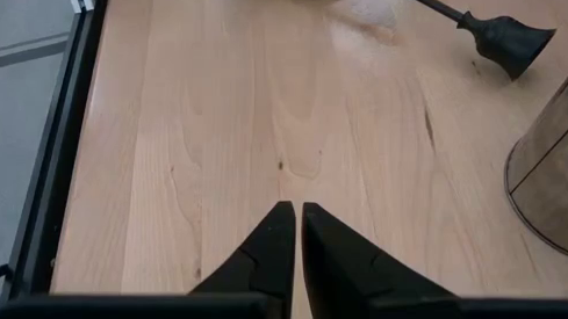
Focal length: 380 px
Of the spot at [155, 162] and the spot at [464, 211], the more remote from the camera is the spot at [155, 162].
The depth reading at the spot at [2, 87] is 1.238 m.
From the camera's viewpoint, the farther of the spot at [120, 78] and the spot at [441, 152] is the spot at [120, 78].
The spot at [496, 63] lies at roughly 0.232 m from the camera.
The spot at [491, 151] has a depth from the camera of 0.207 m.
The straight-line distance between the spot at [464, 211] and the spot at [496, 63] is 0.100 m.
